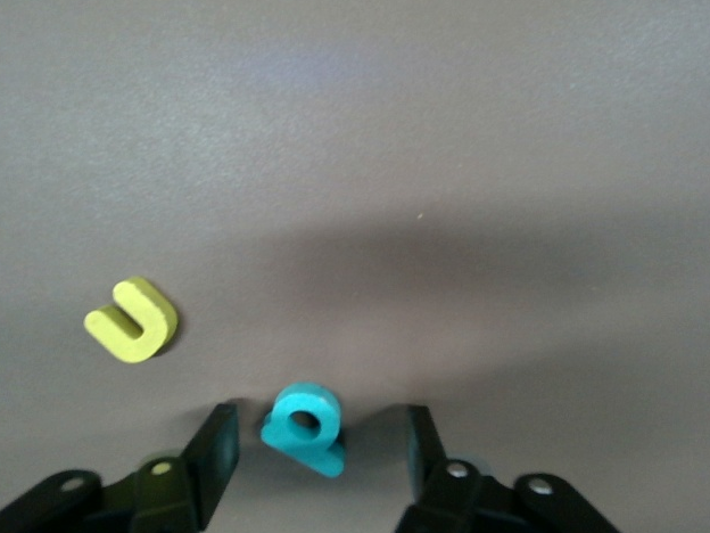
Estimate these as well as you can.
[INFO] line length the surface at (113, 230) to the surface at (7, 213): 0.04m.
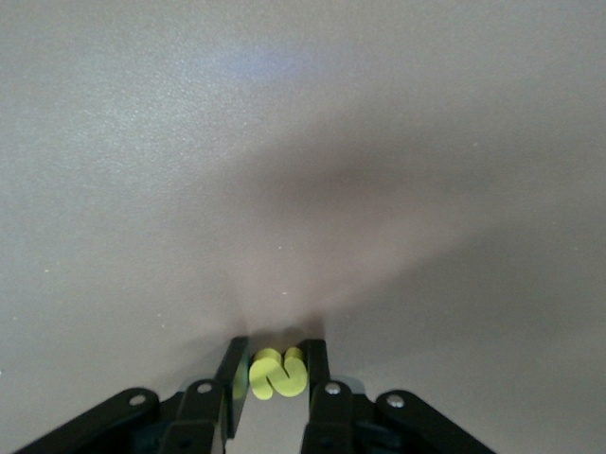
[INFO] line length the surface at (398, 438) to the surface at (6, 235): 0.16m.
